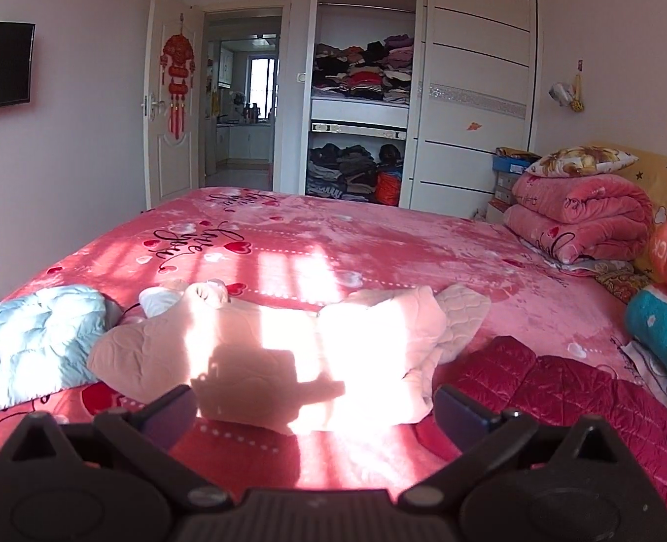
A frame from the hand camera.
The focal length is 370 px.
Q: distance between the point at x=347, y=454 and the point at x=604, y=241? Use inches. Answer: ~47.0 inches.
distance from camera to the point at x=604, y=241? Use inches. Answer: ~40.5 inches.
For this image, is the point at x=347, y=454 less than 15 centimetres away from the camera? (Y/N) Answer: N.
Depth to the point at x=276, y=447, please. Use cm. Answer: ~35.9 centimetres.
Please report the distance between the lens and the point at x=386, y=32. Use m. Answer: ~2.332 metres.
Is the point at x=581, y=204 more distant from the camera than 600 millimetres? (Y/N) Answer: Y.
